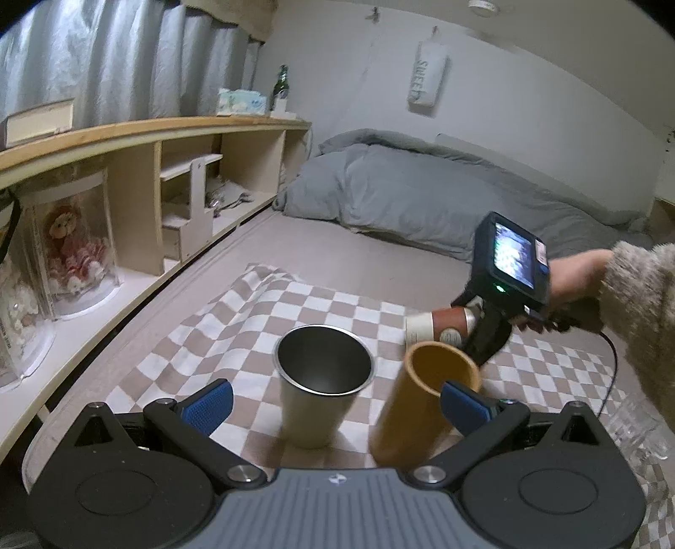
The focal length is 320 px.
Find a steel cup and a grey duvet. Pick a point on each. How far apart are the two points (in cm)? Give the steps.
Steel cup: pixel (323, 380), depth ≈ 29.8 cm
Grey duvet: pixel (422, 190), depth ≈ 100.5 cm
Gap in the image plane ≈ 56.0 cm
Depth gap = 100.5 - 29.8 = 70.7 cm
Straight-line distance = sqrt(gap in the image plane^2 + depth gap^2) = sqrt(56.0^2 + 70.7^2) = 90.2 cm
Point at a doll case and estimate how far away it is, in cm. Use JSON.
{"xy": [72, 254], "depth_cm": 37.4}
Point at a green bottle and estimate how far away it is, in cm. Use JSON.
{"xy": [281, 87], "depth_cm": 110.1}
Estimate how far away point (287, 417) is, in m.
0.272
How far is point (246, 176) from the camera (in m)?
1.065
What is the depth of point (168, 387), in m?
0.341
